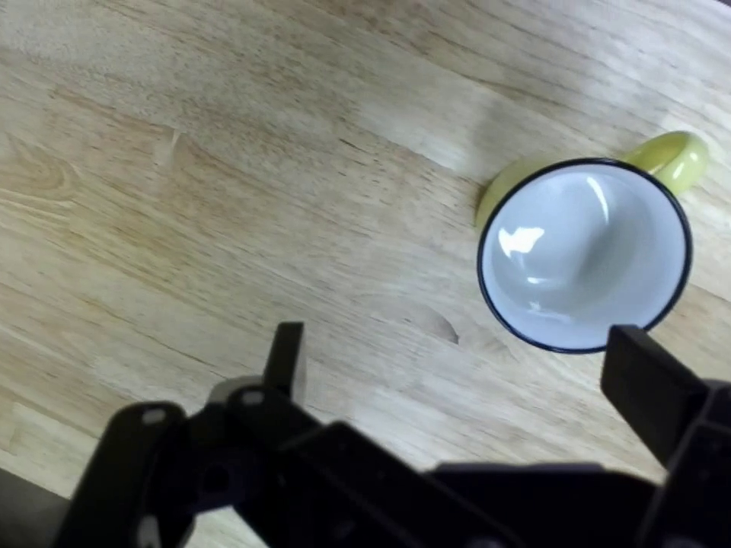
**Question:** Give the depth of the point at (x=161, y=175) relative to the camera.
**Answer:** 36.5 cm.

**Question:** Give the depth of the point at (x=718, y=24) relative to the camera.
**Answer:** 30.7 cm.

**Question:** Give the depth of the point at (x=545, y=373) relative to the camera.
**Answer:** 37.8 cm.

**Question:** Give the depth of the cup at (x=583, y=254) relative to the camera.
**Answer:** 34.2 cm.

